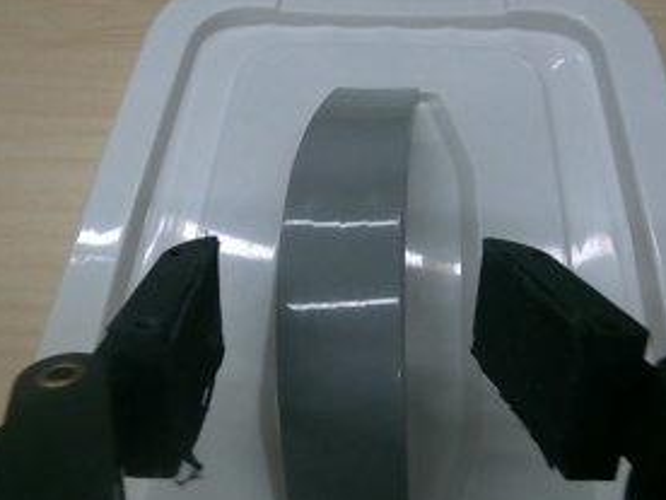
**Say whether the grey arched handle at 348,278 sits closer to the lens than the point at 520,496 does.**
yes

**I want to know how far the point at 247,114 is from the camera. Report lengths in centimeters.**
17.4 centimeters

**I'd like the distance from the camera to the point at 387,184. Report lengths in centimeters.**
11.2 centimeters

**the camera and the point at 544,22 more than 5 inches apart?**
yes

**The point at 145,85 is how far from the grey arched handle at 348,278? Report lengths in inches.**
4.5 inches

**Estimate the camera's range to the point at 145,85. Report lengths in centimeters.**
17.3 centimeters

